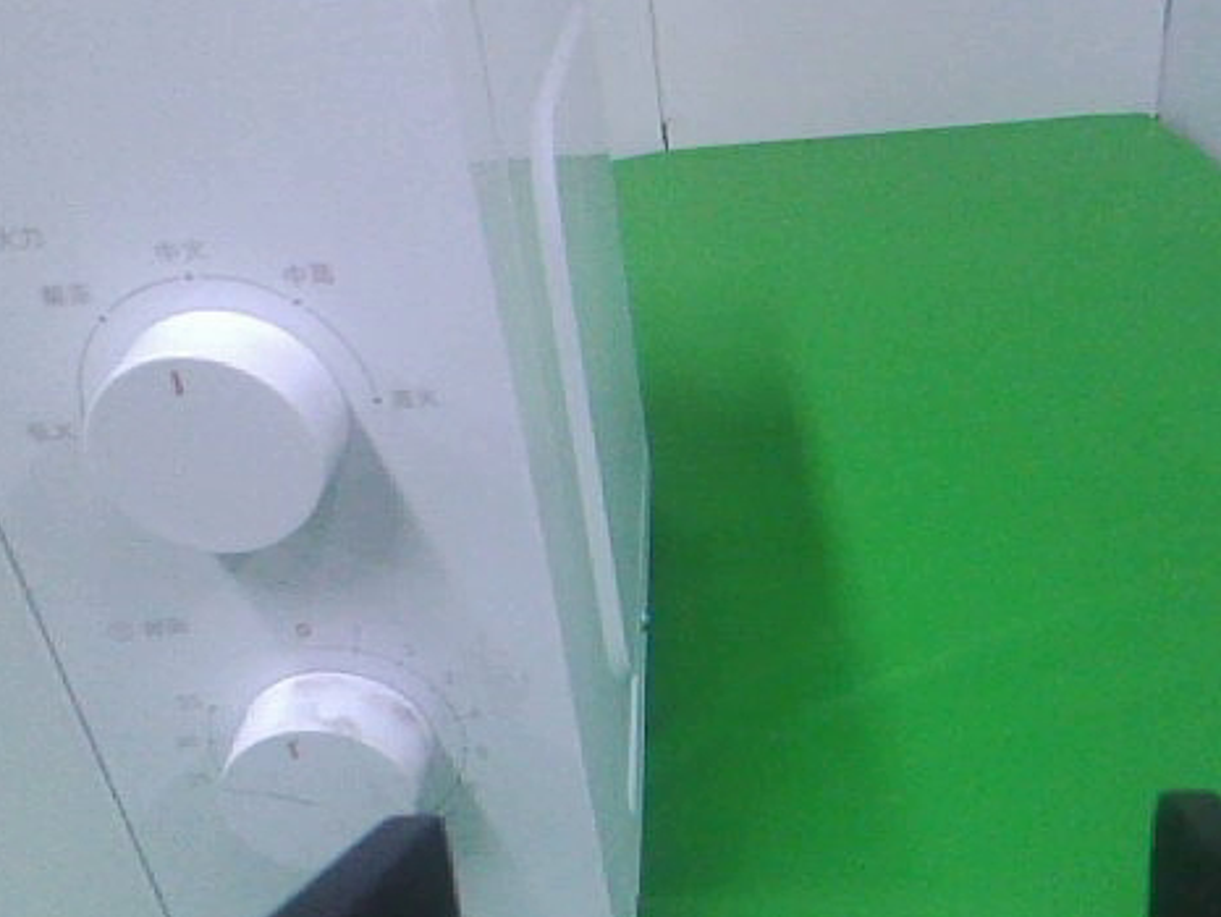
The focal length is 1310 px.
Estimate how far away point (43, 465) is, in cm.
22.3
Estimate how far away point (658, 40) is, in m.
0.867
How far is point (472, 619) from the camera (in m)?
0.249
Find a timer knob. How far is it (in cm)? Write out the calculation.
Location: (218, 423)
Endpoints: (160, 536), (267, 323)
Span in pixels = sqrt((267 - 160)**2 + (536 - 323)**2) = 238 px
Physical span ~ 3.9 cm
Depth = focal length * physical span / span in pixels = 1310 * 3.9 / 238 = 21.5 cm
